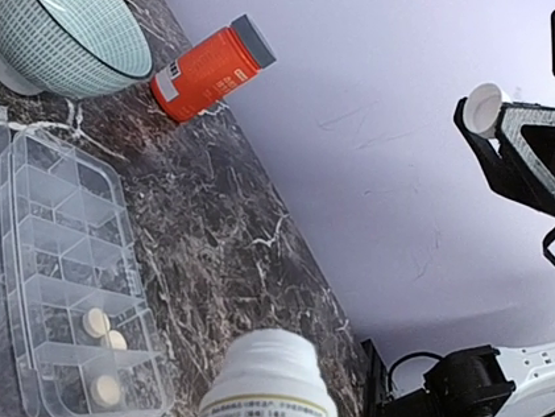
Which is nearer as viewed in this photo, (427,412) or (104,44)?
(104,44)

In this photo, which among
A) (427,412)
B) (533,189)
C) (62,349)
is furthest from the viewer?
(427,412)

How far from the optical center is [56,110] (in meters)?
0.23

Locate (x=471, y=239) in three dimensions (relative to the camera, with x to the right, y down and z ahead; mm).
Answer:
(296, 43, 648)

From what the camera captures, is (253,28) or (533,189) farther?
(253,28)

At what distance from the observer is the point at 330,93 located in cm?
67.5

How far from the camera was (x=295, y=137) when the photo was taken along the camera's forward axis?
2.272ft

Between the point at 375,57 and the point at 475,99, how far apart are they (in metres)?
0.46

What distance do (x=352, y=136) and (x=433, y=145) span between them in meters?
0.12

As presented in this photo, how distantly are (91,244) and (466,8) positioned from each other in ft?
2.18

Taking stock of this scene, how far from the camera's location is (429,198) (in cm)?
65.8

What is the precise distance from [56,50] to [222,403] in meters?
0.16

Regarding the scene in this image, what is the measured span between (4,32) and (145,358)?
16.1 cm

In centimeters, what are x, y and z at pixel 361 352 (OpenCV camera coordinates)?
(11.7, 19.5, 58.9)

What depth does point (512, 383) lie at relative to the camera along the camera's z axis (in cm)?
40.9

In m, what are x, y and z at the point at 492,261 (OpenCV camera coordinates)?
(0.332, 0.077, 0.643)

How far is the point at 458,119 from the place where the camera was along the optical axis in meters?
0.25

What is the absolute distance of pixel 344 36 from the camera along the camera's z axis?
0.66 metres

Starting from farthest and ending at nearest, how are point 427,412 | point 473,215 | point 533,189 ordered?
point 473,215 > point 427,412 > point 533,189

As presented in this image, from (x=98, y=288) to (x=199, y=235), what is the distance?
0.536 ft

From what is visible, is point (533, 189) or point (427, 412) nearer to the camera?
point (533, 189)

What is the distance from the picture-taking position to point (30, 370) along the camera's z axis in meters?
0.13

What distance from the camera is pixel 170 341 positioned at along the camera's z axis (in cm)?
22.6
